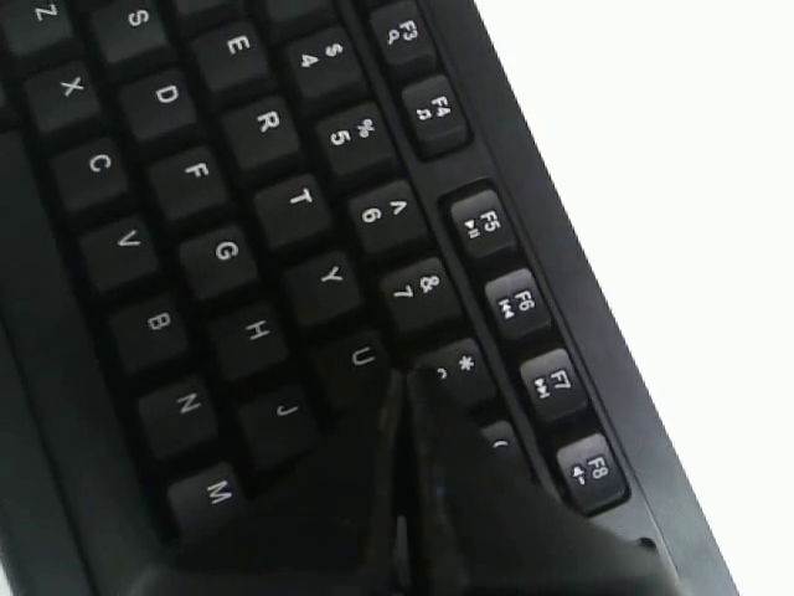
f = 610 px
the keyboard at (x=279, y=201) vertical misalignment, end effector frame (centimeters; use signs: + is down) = -4.1
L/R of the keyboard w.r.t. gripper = left
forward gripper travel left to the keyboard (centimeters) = 3.1
